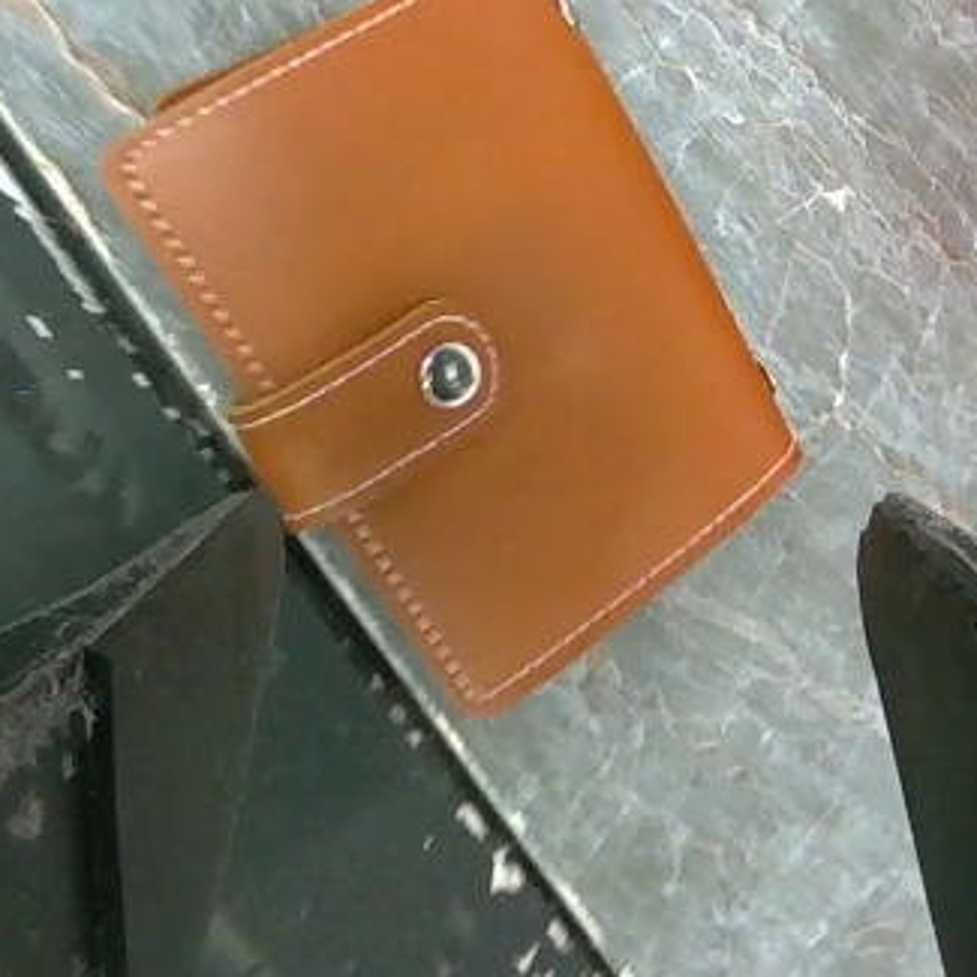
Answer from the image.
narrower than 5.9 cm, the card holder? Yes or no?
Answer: no
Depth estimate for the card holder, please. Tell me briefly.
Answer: That's 17.8 cm.
